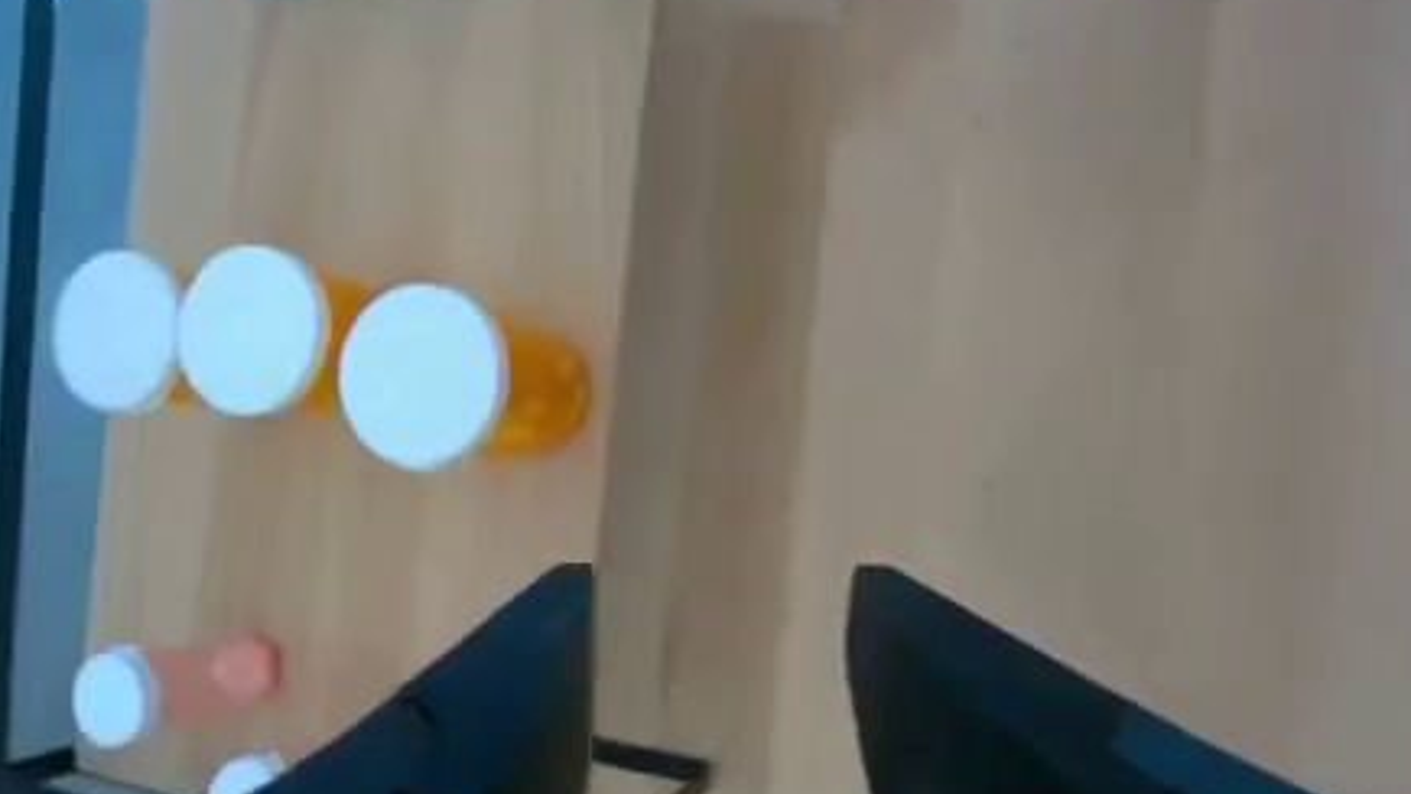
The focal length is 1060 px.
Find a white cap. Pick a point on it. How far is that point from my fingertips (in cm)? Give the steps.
Where the fingertips would meet: at (723, 628), depth ~ 11.0 cm
White cap: at (427, 349), depth ~ 25.8 cm
Forward = object depth - fingertip depth = 25.8 - 11.0 = 14.8 cm
Right of the fingertips ~ -5.9 cm
Down from the fingertips ~ -4.2 cm
Total distance = sqrt(forward**2 + right**2 + down**2) = sqrt(14.8**2 + (-5.9)**2 + (-4.2)**2) = 16.5 cm
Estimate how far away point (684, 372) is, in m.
0.455
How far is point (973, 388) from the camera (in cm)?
41.0
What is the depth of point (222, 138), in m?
0.360
